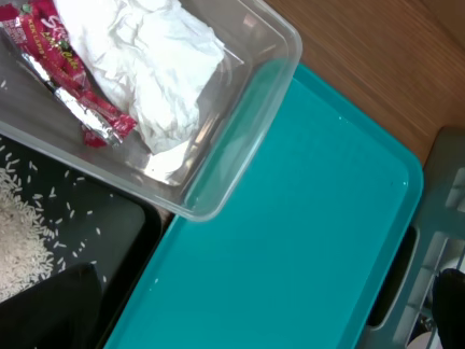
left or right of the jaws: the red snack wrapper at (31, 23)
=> left
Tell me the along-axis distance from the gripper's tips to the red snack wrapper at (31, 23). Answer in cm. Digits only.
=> 22.1
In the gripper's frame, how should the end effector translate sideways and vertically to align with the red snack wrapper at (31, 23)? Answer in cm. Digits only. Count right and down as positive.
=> -18.7, -4.8
